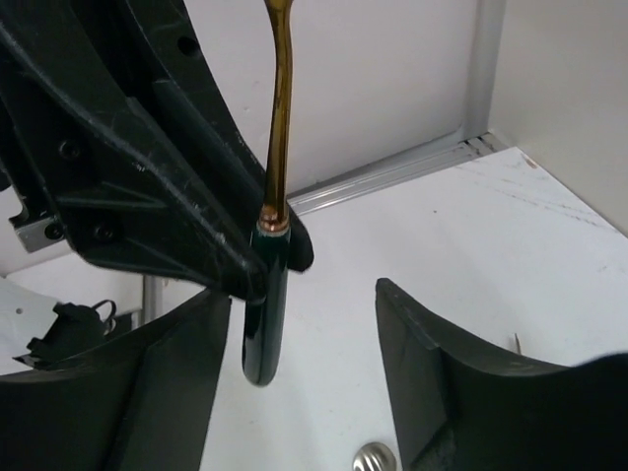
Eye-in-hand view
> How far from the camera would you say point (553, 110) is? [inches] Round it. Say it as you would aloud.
Twenty-four inches
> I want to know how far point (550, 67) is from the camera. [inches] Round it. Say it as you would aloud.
Twenty-three inches
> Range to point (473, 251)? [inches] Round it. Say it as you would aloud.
Twenty-three inches
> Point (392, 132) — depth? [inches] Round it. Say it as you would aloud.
Thirty-two inches
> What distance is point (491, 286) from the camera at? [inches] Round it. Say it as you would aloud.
Twenty-one inches
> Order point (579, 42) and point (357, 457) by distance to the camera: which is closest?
Point (357, 457)
